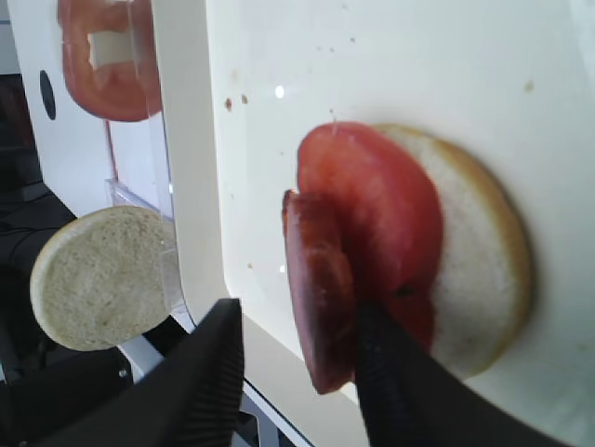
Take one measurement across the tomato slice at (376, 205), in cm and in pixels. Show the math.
Real size ~ 6.5 cm
Opposite edges: (333, 123), (433, 315)
Apparent size = sqrt((433 - 333)**2 + (315 - 123)**2) = 216 px
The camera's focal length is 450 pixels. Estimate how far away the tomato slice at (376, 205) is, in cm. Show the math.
Distance = focal length * real size / apparent size = 450 * 6.5 / 216 = 13.5 cm
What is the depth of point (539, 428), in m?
0.133
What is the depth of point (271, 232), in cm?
22.2
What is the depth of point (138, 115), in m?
0.249
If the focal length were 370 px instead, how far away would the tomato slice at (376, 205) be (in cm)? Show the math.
Distance = focal length * real size / apparent size = 370 * 6.5 / 216 = 11.1 cm
